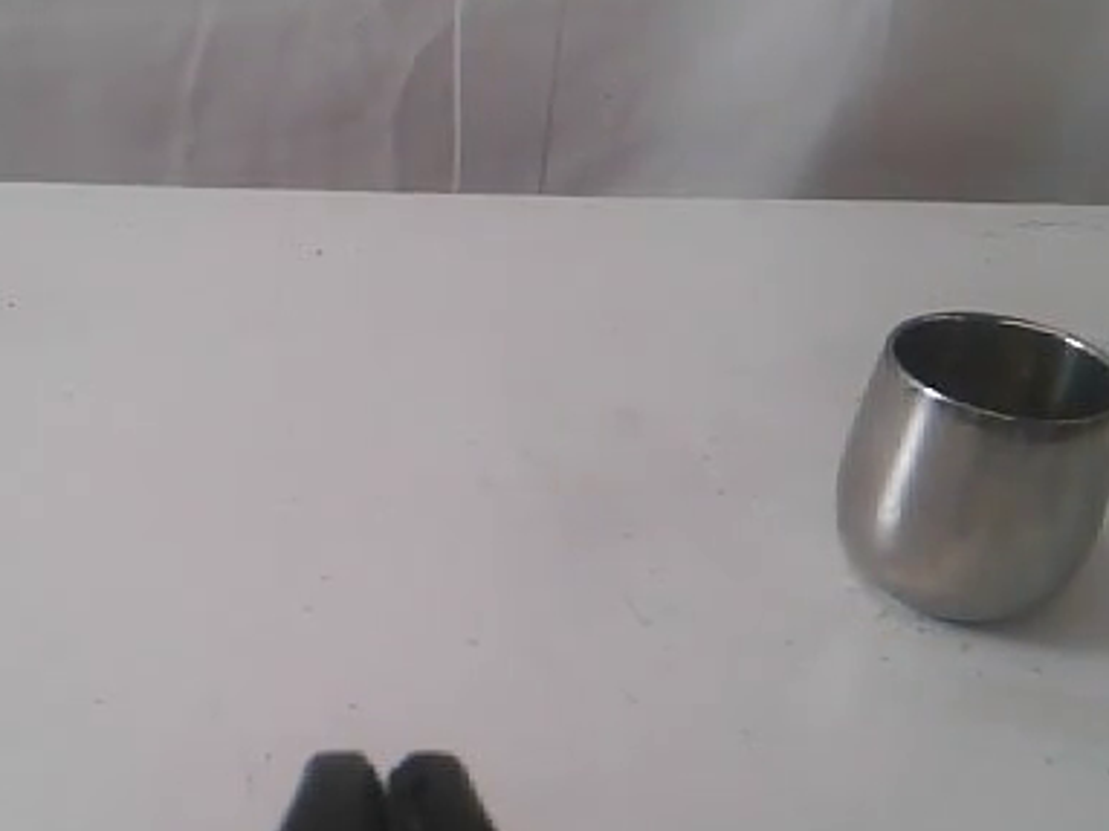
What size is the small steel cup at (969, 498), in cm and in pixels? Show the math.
True span: about 9.8 cm
Edge pixels: (935, 618), (1021, 320)
Span in the image = sqrt((1021 - 935)^2 + (618 - 320)^2) = 310 px
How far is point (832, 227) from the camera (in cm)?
71.4
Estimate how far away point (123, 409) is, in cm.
52.9
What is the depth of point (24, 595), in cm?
42.7
